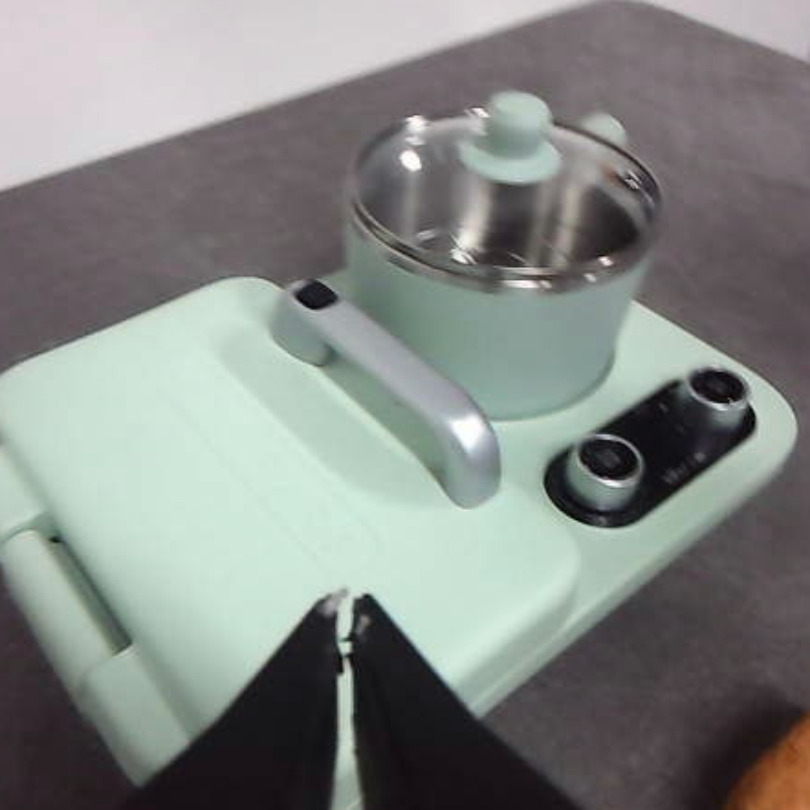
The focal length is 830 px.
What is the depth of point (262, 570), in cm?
32.4
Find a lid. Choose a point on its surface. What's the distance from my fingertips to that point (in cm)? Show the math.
Where the fingertips would meet: pixel (352, 623), depth: about 12.3 cm
Lid: pixel (497, 195), depth: about 41.3 cm
Ahead = object depth - fingertip depth = 41.3 - 12.3 = 29.0 cm
Right of the fingertips: about 7.4 cm
Down from the fingertips: about -14.3 cm
Distance = sqrt(ahead^2 + right^2 + down^2) = sqrt(29.0^2 + 7.4^2 + (-14.3)^2) = 33.2 cm
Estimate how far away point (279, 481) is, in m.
0.355
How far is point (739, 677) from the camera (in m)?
0.392
